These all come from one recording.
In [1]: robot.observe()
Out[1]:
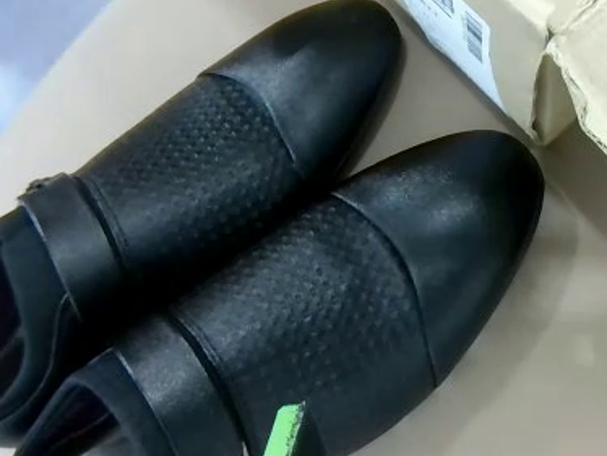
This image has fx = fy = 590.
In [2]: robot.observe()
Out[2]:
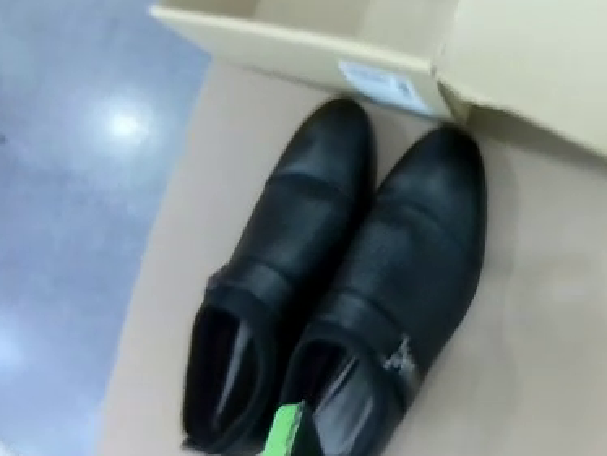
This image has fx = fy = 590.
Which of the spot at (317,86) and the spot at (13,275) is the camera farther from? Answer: the spot at (13,275)
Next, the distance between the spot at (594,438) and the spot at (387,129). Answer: 27.8 centimeters
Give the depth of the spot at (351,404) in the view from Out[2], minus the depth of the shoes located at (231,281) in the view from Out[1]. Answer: 14.5 centimeters
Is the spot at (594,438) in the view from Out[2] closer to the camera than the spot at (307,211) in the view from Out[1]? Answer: no
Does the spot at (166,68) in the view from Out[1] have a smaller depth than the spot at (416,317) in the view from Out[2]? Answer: yes
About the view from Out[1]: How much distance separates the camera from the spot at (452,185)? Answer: 21.1 centimeters
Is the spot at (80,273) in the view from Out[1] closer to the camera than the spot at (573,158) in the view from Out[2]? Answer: yes
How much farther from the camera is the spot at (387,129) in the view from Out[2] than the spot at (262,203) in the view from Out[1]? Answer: 21.6 centimeters
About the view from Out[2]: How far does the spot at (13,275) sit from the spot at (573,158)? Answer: 198.8 centimeters
